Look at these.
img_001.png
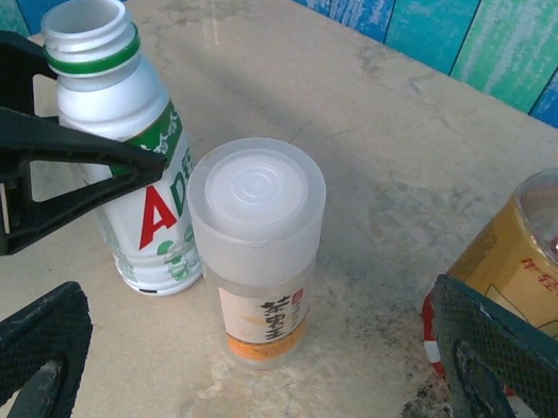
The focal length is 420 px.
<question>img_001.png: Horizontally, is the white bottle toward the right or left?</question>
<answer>left</answer>
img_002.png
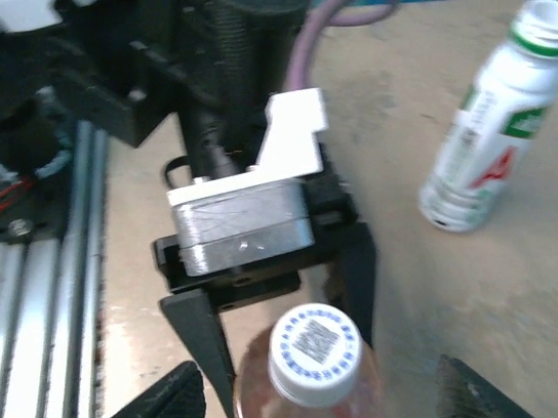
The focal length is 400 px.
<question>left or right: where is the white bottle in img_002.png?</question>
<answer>right</answer>
